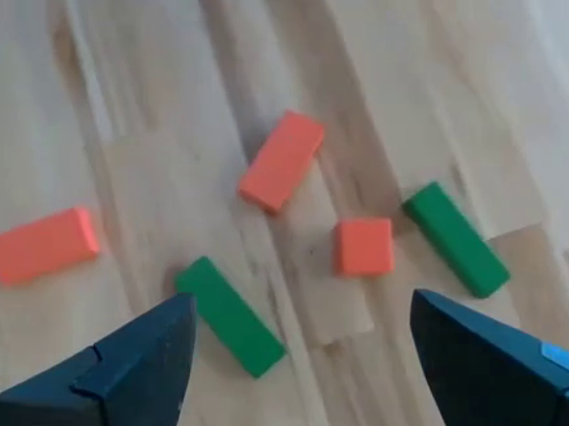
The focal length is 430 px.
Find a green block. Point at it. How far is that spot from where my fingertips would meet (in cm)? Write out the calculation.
Where the fingertips would meet: pixel (311, 307), depth ≈ 10.9 cm
Green block: pixel (238, 327), depth ≈ 24.9 cm
Ahead = object depth - fingertip depth = 24.9 - 10.9 = 14.0 cm
Right of the fingertips ≈ -2.9 cm
Down from the fingertips ≈ 3.6 cm
Straight-line distance = sqrt(ahead^2 + right^2 + down^2) = sqrt(14.0^2 + (-2.9)^2 + 3.6^2) = 14.7 cm
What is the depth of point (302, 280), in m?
0.268
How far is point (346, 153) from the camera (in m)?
0.282
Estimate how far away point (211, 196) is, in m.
0.276
